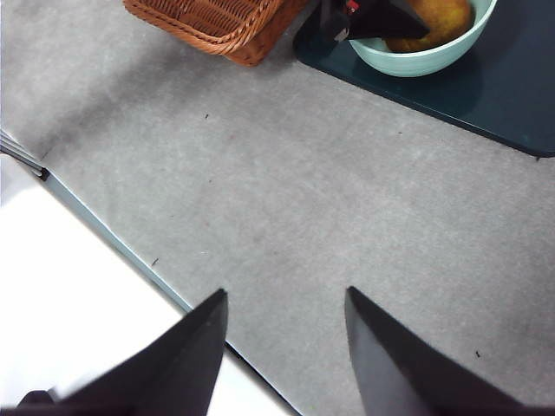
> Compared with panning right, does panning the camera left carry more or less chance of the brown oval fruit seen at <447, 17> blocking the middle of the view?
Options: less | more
less
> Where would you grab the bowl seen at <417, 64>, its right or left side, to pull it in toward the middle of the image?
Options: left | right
left
